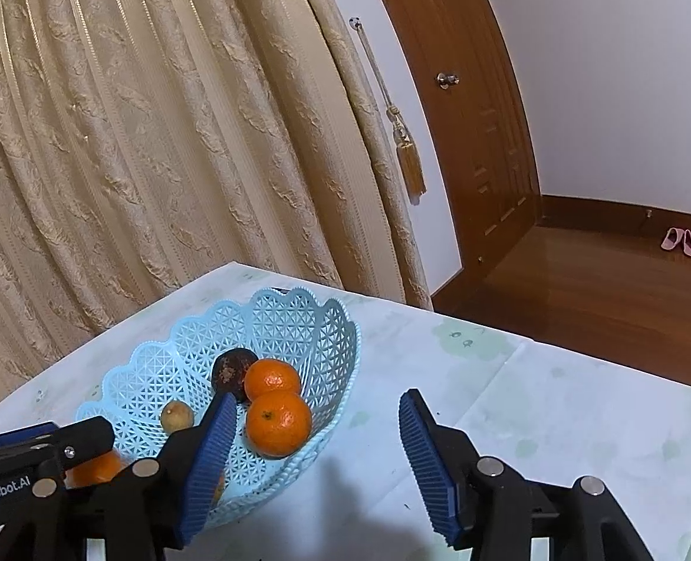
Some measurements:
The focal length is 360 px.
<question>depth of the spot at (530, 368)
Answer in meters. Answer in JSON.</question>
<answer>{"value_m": 0.20}</answer>
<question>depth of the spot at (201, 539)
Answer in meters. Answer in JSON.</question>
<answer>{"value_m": 0.15}</answer>
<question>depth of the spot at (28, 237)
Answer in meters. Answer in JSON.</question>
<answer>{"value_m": 0.54}</answer>
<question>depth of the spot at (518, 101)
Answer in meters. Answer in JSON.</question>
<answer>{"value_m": 1.83}</answer>
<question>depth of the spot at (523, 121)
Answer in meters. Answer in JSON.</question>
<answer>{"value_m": 1.88}</answer>
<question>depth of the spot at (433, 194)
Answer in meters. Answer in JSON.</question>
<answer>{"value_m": 1.39}</answer>
